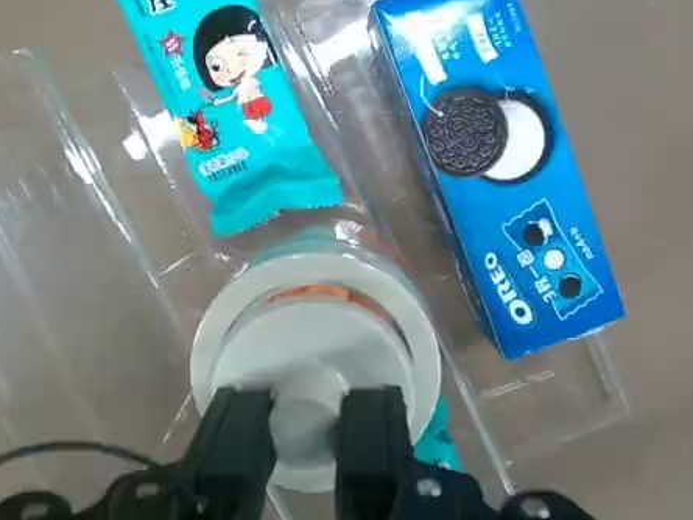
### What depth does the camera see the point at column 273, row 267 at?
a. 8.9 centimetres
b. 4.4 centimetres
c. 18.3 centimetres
c

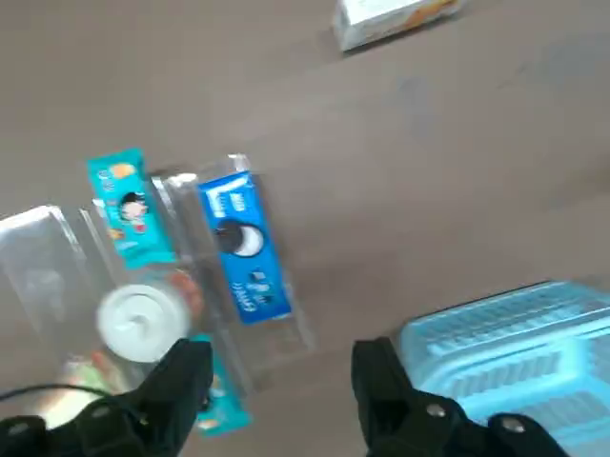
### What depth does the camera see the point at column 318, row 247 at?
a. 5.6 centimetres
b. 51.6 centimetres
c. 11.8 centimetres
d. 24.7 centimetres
b

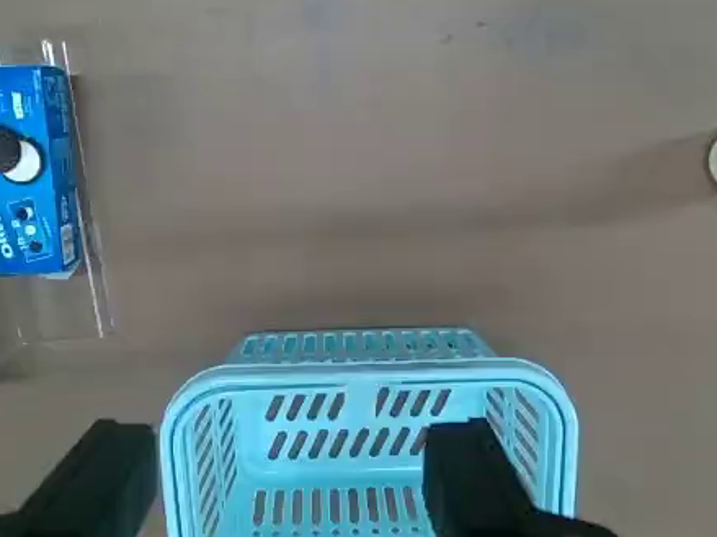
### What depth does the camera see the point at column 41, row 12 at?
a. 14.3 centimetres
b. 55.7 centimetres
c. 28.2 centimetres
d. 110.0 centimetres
b

